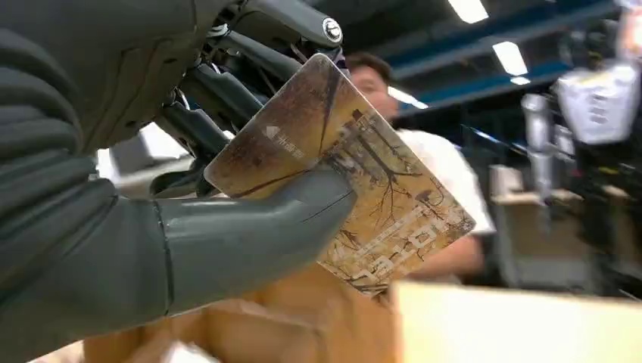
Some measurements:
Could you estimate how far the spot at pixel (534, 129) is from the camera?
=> 6.0 ft
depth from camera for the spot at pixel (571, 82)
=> 5.4 ft
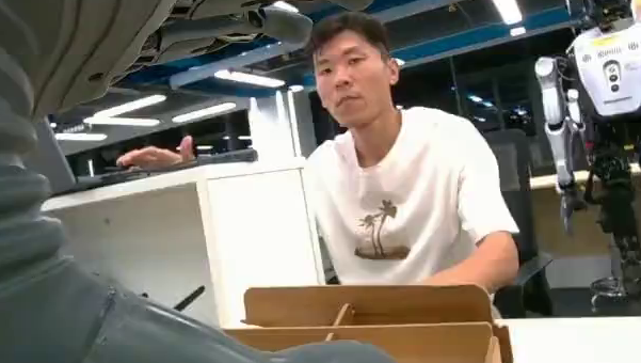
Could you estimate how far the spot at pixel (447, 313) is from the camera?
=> 0.9 ft
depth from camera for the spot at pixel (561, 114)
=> 6.4 ft
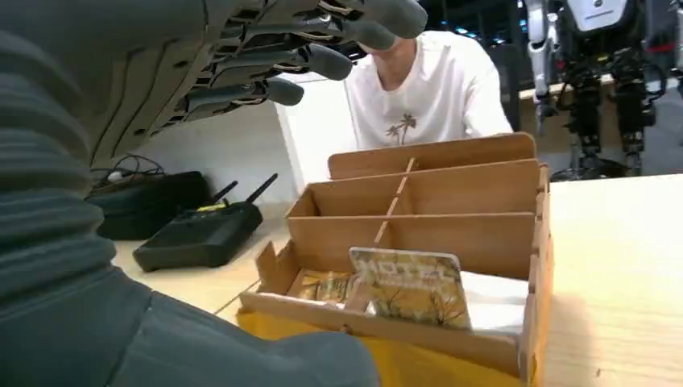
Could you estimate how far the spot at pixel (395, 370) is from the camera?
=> 0.7 ft
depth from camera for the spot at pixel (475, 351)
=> 0.6 ft
